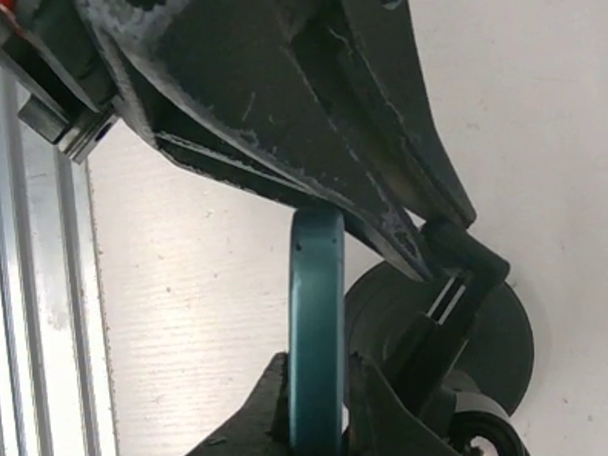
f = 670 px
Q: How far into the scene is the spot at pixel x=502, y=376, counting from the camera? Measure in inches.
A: roughly 13.5in
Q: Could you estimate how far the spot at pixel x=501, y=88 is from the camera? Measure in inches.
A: roughly 15.0in
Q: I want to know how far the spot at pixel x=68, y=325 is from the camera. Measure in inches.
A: roughly 15.9in
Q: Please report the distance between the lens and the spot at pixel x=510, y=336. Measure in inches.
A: roughly 13.5in
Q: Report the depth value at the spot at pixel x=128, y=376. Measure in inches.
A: roughly 15.5in
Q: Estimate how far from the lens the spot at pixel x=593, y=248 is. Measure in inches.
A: roughly 14.4in
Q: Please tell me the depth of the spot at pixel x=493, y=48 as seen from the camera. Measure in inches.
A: roughly 15.1in
